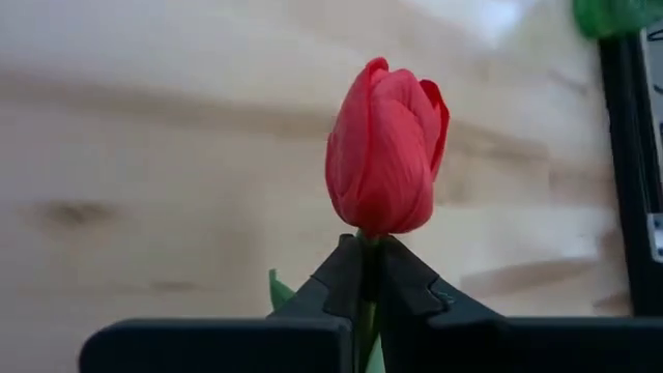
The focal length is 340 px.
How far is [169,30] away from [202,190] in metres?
0.07

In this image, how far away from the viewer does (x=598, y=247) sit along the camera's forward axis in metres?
0.34

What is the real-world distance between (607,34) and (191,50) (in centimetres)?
43.0

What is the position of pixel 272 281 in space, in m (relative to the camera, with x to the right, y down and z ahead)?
(-0.027, 0.040, 0.148)

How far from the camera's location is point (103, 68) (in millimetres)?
121

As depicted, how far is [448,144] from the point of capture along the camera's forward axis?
0.23 m

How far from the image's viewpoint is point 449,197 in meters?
0.22

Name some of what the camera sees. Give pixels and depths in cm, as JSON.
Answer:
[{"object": "red tulip", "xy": [386, 147], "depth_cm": 8.3}]

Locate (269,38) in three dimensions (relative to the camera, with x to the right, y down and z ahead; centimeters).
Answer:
(-3.1, -7.2, 16.0)

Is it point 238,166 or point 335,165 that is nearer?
point 335,165

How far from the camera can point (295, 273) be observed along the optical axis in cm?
15.4

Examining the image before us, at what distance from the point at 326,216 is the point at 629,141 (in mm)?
396

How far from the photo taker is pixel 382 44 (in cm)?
20.1

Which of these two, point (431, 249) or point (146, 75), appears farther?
point (431, 249)

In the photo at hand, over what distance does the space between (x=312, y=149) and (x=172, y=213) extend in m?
0.07

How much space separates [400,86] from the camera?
8.9cm

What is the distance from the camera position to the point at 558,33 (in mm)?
341

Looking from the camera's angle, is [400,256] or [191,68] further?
[191,68]
